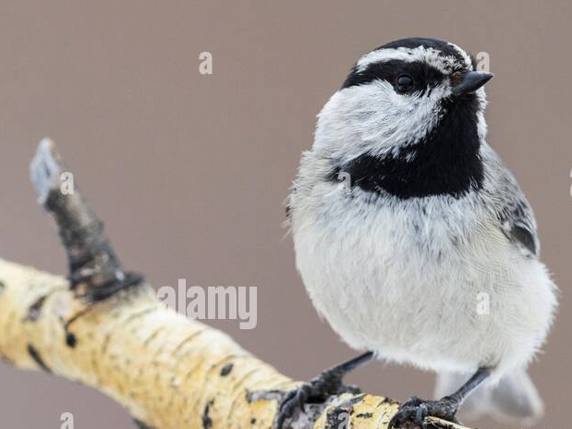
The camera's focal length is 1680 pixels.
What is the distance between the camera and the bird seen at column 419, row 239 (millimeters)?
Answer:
353 mm.
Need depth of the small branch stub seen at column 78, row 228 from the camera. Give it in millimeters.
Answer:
360 mm.
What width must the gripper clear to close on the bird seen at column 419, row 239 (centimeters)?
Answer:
5.2 cm.
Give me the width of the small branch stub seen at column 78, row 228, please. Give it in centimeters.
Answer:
0.9 cm.
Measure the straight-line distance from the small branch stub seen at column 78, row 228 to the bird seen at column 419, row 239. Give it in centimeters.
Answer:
7.3 cm.
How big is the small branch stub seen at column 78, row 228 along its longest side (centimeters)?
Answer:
3.6 cm.
